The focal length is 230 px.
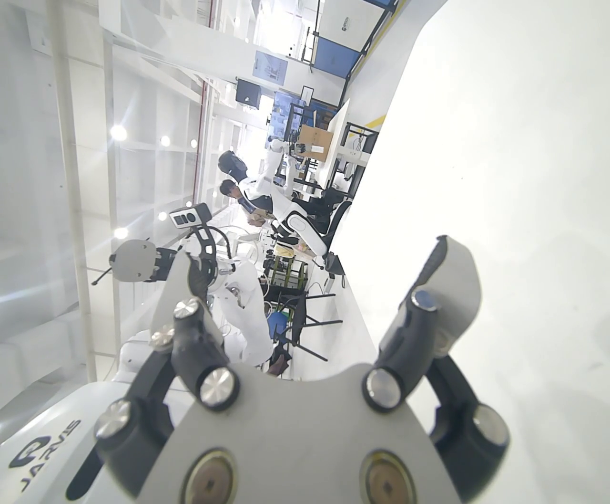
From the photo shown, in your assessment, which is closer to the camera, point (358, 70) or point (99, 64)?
point (99, 64)

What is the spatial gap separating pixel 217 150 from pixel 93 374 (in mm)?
5830

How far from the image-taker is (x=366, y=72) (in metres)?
3.472

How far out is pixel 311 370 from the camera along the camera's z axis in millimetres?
2883

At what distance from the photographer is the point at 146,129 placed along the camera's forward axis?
4.096m

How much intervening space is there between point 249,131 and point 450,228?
6121 mm

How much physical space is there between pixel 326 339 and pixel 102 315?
4560 mm

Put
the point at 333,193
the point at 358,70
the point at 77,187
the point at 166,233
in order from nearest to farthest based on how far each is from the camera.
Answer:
the point at 333,193
the point at 77,187
the point at 358,70
the point at 166,233

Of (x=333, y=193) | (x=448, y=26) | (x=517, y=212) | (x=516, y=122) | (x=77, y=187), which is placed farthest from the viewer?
(x=77, y=187)

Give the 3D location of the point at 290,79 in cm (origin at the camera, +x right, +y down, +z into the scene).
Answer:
(-38.5, -336.7, 447.8)

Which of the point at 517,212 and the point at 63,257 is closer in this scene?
the point at 517,212

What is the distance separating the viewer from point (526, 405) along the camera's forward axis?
150 mm

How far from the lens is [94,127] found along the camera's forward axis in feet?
10.644

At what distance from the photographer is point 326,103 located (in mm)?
4734

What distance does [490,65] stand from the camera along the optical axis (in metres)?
0.262

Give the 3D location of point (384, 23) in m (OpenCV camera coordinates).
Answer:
(1.116, -3.200, 3.165)

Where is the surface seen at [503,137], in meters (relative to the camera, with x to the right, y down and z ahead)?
(0.200, -0.106, 0.221)

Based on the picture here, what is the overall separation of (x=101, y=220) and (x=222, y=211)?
2.684 meters

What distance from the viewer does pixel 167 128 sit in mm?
4528

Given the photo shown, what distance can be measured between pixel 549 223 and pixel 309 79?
18.123ft

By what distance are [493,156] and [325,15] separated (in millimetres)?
4598

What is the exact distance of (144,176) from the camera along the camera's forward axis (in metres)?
4.317

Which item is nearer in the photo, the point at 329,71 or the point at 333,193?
the point at 333,193
